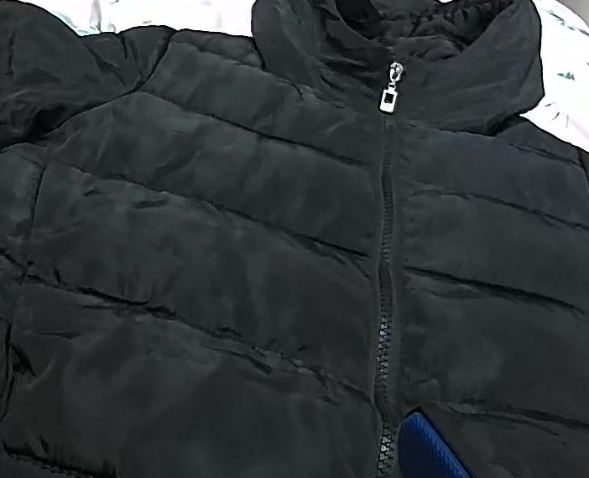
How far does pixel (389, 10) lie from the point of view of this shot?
0.534 m
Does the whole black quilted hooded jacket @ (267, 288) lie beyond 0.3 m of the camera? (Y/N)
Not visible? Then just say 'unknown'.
N
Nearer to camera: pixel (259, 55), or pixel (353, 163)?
Pixel (353, 163)
